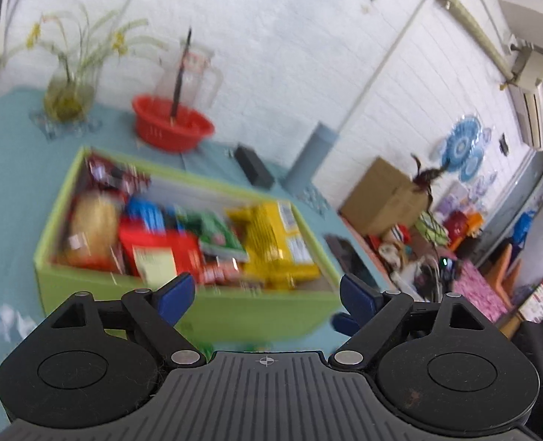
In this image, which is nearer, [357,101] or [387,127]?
[357,101]

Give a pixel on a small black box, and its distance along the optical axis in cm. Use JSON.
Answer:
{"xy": [253, 165], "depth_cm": 61.6}

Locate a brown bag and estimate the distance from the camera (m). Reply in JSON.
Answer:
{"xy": [94, 224], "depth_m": 0.184}

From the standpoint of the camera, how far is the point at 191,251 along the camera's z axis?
0.781 ft

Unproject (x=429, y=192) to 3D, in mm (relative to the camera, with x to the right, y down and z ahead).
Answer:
(561, -96, 864)

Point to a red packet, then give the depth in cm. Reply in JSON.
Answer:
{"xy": [157, 254], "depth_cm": 21.2}

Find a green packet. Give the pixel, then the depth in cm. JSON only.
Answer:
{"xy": [220, 231], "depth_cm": 26.8}

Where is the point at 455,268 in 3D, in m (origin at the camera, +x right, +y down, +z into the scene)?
(0.709, 0.191, 0.891)

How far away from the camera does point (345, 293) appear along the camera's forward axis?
127 mm

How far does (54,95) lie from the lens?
13.89 inches

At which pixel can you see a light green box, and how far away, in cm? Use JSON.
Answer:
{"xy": [240, 316], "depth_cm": 22.4}

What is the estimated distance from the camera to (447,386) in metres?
0.046

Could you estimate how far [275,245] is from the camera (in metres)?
0.292

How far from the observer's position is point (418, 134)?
921 millimetres

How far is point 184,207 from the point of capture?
1.055 feet

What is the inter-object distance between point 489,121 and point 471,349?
1535 mm

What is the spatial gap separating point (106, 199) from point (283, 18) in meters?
0.585

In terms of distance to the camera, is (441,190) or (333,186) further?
(441,190)

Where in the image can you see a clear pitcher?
(190, 72)

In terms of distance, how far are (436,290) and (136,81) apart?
1014 millimetres

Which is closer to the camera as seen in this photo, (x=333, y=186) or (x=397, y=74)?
(x=397, y=74)

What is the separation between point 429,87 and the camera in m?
0.790

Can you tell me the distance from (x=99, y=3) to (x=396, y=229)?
3.669ft
